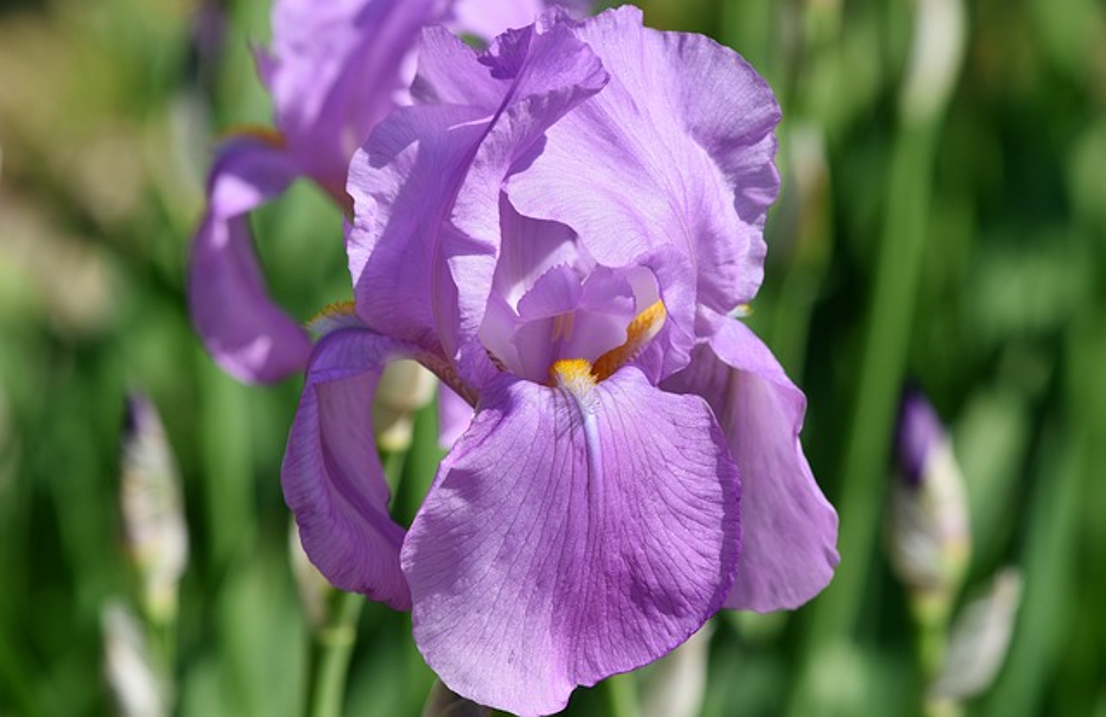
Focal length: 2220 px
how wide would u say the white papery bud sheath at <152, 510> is roughly 1.5 cm
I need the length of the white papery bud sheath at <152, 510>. roughly 5.8 cm
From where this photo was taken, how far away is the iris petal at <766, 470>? roughly 43.7 cm
